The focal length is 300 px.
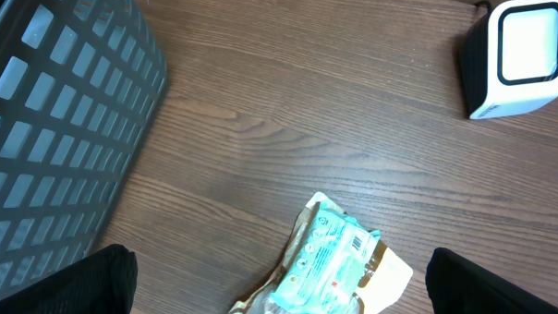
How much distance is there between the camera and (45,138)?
0.222 metres

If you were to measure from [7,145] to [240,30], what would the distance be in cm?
32.8

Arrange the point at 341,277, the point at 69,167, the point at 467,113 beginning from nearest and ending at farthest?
1. the point at 69,167
2. the point at 341,277
3. the point at 467,113

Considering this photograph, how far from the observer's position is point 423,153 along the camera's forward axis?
15.78 inches

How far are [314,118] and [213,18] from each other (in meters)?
0.214

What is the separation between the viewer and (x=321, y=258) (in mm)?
341

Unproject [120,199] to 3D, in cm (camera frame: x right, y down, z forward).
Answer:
(-21.6, 5.8, 40.4)

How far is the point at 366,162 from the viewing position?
0.402 metres

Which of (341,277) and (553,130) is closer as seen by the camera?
(341,277)

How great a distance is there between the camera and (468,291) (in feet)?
0.246

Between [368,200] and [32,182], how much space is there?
35.1 centimetres

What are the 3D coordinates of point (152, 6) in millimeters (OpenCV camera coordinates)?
(-192, -228, 450)

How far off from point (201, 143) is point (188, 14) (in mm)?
200

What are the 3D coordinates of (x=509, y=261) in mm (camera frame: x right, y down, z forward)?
(290, 132, 376)

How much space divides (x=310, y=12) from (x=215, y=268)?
15.06 inches

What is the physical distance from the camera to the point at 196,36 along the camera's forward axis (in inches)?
17.30

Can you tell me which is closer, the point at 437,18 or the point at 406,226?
the point at 406,226

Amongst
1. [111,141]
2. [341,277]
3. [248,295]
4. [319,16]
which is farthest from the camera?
[319,16]

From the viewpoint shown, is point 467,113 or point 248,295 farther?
point 467,113

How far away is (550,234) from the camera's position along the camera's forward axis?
380mm

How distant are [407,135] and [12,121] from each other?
408mm

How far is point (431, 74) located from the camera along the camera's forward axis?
41.8 cm

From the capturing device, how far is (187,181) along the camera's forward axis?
1.331ft
